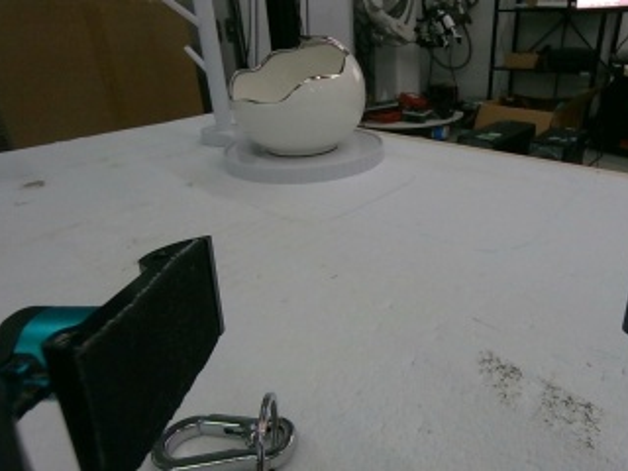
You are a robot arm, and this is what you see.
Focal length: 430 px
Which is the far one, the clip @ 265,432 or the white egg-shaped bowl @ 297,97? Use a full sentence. Of the clip @ 265,432 and the white egg-shaped bowl @ 297,97, the one farther from the camera is the white egg-shaped bowl.
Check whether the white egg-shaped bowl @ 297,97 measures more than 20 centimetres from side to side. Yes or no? No
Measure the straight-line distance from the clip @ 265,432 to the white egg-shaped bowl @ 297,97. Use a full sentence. The Euclidean distance from the clip @ 265,432 to the white egg-shaped bowl @ 297,97 measures 29.0 centimetres.
